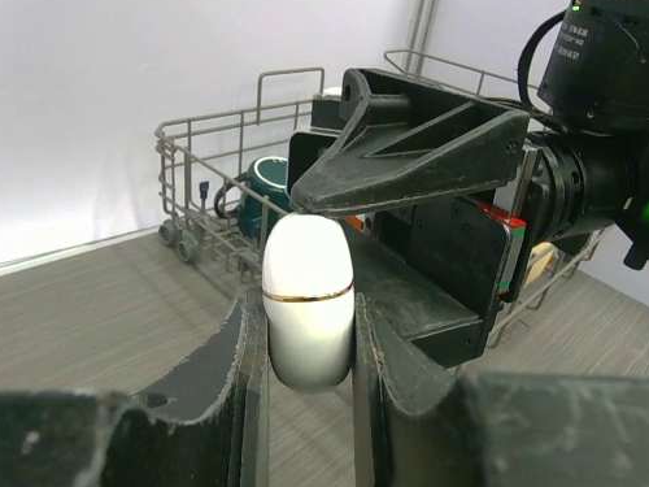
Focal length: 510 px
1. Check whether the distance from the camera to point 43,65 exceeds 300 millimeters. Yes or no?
yes
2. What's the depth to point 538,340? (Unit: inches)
24.9 inches
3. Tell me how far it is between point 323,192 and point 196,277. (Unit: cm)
53.4 centimeters
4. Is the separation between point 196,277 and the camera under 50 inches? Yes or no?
yes
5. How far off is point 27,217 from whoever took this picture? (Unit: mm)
625 millimeters
